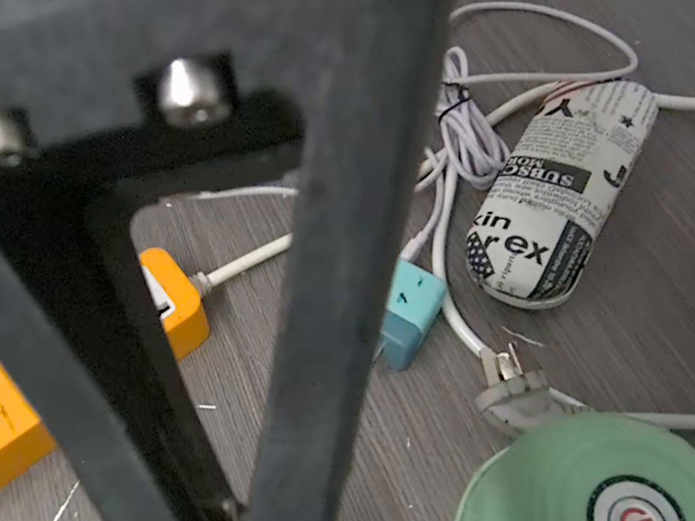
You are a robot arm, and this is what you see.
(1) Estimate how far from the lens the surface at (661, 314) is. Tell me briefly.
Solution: The surface at (661, 314) lies at roughly 381mm from the camera.
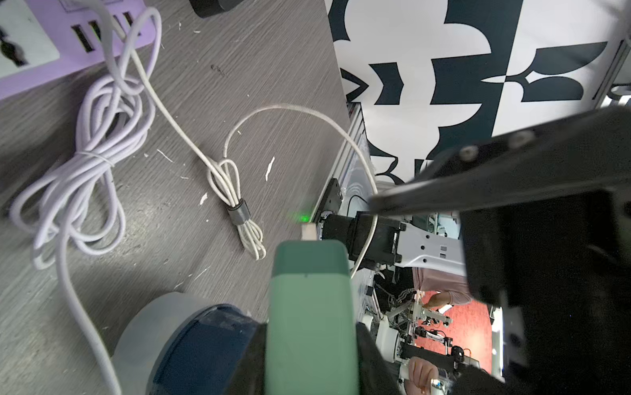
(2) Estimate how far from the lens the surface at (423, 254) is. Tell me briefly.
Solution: The surface at (423, 254) lies at roughly 406mm from the camera.
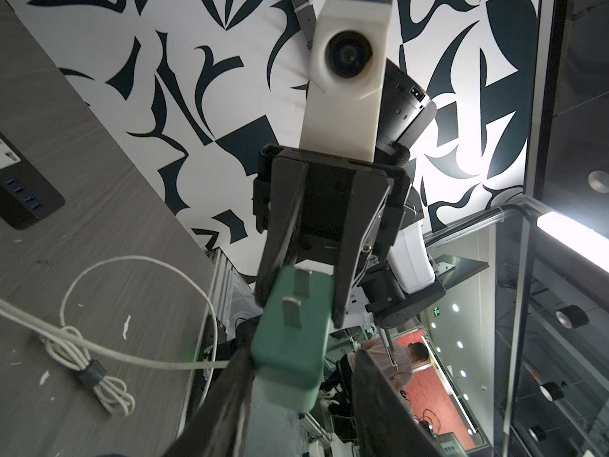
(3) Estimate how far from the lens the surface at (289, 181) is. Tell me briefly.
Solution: The surface at (289, 181) lies at roughly 136mm from the camera.
